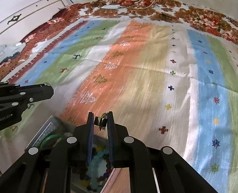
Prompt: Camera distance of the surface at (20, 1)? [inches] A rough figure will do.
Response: Roughly 21 inches from the viewpoint.

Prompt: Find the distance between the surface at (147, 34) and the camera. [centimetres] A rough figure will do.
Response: The surface at (147, 34) sits about 50 centimetres away.

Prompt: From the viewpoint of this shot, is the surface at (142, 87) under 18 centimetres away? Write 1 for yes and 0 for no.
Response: 0

